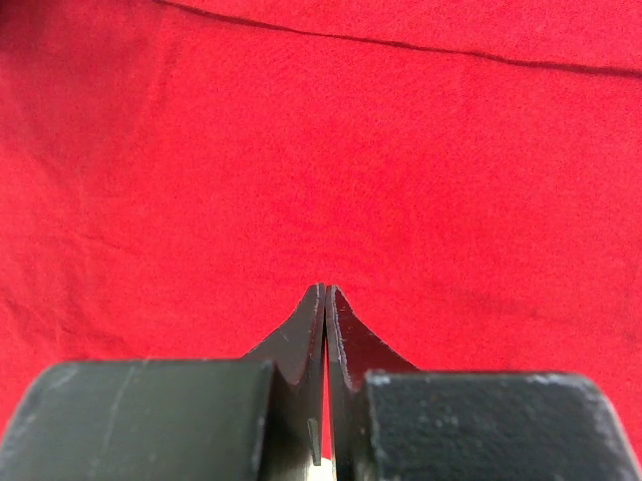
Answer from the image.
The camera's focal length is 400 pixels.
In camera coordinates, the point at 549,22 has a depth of 18.1 centimetres.
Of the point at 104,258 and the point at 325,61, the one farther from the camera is the point at 104,258.
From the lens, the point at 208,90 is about 23.2 centimetres away.
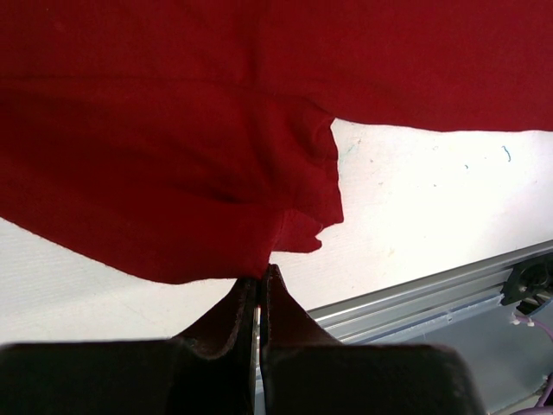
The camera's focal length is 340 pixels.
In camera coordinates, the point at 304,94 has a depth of 18.3 centimetres.
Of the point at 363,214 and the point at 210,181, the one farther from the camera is the point at 363,214.
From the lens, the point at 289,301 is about 9.8 centimetres away.
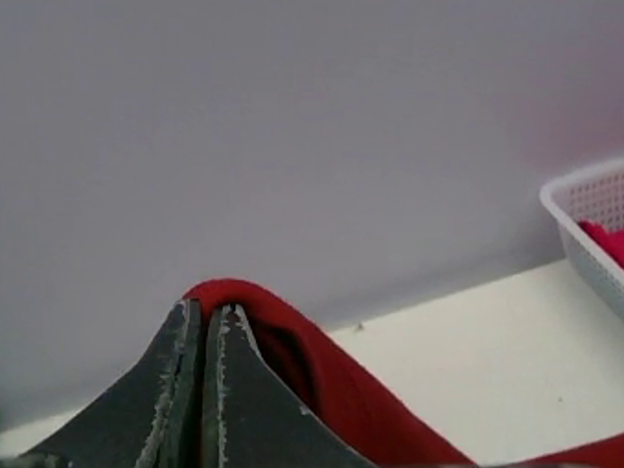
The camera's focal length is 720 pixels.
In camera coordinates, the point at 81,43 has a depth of 62.2 centimetres.
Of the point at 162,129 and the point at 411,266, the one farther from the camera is the point at 411,266.
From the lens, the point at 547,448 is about 75.5 centimetres away.
